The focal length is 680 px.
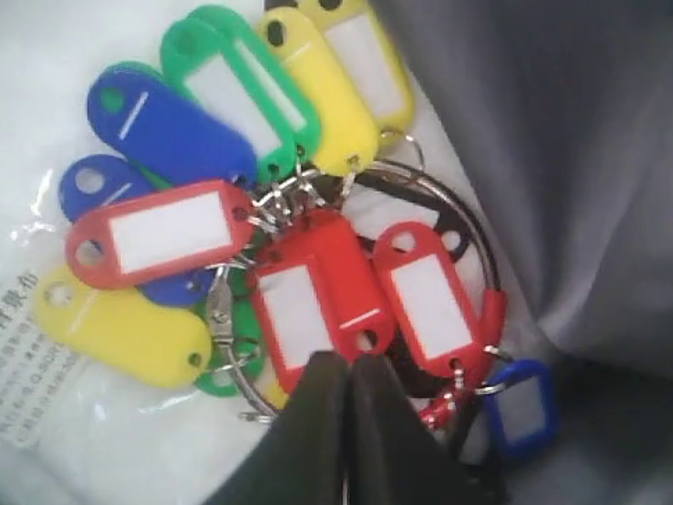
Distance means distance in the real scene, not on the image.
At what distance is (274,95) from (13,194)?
8.0cm

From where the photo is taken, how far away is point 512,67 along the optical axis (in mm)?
191

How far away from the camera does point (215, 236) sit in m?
0.183

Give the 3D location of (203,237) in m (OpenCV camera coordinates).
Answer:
(-0.035, -0.004, 0.183)

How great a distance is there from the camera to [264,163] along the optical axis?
0.630 ft

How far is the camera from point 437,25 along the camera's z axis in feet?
0.617

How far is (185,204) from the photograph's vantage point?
7.19 inches

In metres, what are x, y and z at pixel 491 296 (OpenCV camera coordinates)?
(0.047, 0.013, 0.208)

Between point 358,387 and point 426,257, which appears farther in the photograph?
point 426,257

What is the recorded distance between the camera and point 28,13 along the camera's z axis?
0.628ft

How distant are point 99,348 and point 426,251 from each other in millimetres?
96

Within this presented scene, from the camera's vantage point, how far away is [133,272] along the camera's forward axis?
0.181m

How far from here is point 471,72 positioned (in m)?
0.192

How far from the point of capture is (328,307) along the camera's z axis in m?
0.193

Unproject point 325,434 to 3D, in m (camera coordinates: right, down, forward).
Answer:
(-0.001, 0.023, 0.089)

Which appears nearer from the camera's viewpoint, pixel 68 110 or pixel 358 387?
pixel 358 387

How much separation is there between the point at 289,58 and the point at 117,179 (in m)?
0.059

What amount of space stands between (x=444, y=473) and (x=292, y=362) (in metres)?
0.114

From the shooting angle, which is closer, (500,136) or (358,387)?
(358,387)

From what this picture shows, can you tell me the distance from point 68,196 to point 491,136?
12.1 cm
